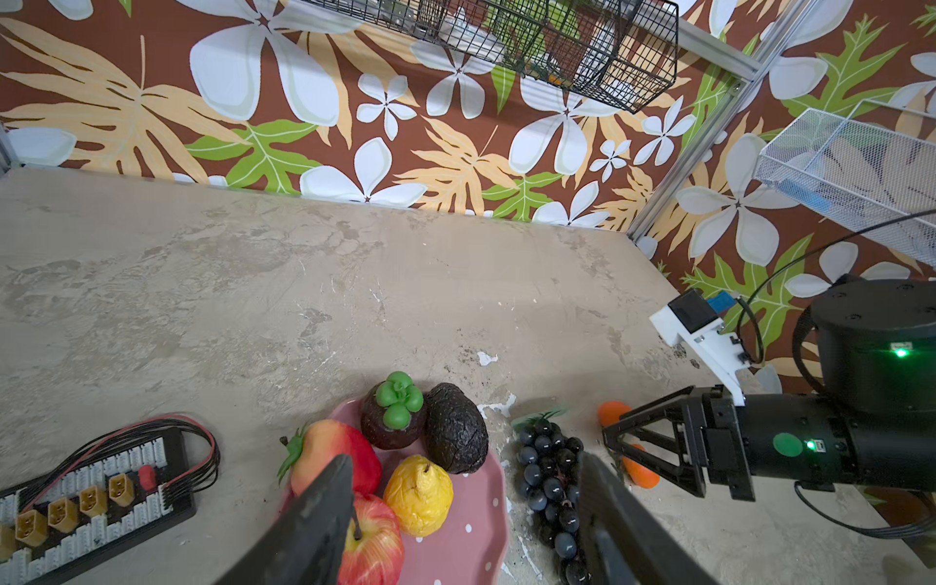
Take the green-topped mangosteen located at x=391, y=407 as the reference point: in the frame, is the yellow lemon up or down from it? Down
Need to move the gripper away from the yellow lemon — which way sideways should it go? Right
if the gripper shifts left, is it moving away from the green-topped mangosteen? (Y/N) N
